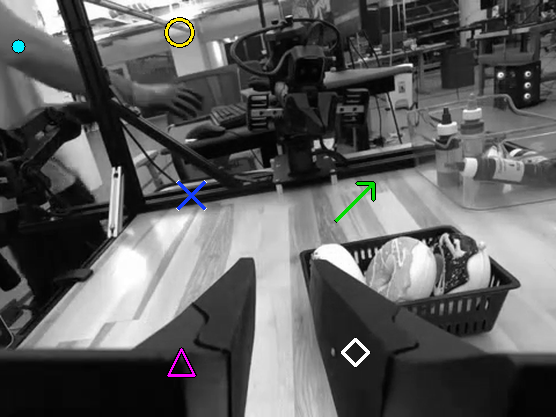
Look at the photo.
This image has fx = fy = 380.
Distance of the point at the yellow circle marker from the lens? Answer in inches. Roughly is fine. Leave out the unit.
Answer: 172
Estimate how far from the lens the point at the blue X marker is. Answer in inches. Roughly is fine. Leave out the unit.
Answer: 31
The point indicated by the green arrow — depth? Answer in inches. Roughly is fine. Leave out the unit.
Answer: 28
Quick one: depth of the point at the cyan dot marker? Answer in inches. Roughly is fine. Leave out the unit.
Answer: 27
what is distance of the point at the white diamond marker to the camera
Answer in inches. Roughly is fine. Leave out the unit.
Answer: 3
